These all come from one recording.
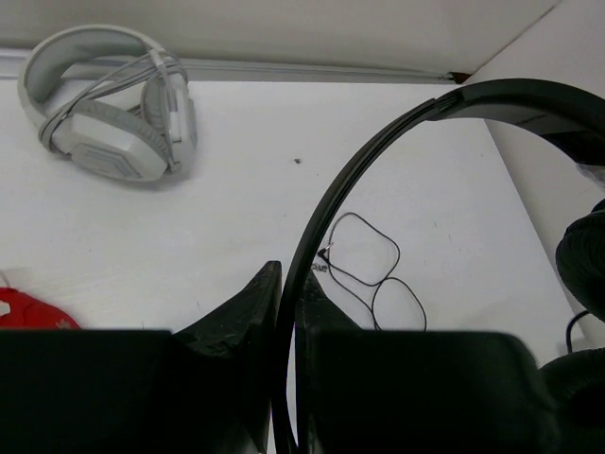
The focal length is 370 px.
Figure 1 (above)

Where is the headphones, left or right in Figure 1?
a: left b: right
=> a
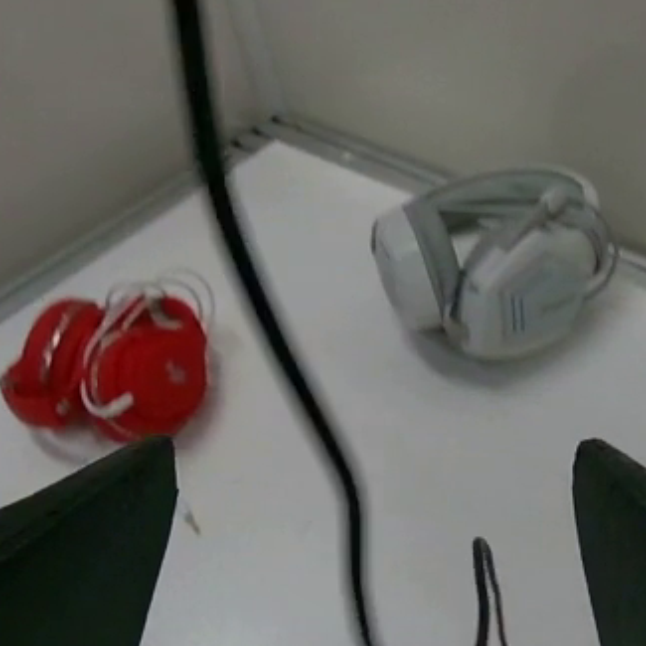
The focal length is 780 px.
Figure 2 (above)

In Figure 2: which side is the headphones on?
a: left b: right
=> b
